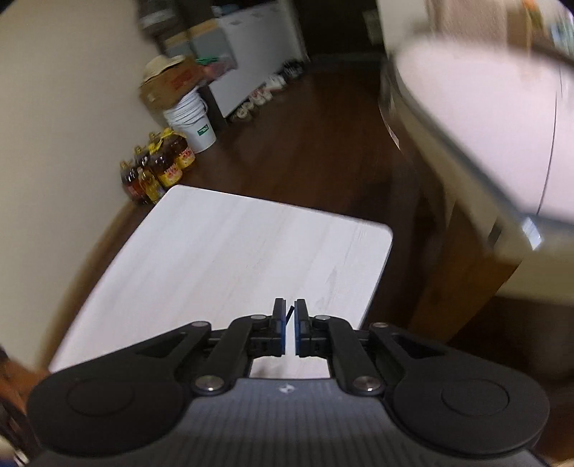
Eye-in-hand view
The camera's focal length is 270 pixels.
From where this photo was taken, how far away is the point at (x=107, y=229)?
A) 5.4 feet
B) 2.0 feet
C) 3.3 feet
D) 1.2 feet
A)
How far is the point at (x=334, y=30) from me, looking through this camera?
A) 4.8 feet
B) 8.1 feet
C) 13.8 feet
B)
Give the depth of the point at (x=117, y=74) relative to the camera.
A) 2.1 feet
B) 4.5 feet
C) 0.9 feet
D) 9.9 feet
B)
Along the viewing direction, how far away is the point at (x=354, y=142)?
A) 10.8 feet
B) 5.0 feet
B)
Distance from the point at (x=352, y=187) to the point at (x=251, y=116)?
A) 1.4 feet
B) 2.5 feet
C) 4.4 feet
C)
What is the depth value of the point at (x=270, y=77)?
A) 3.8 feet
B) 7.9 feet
B)
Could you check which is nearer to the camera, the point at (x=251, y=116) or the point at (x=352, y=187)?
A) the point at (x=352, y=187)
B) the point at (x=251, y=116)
A)
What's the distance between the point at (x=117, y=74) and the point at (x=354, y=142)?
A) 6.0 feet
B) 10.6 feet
A)
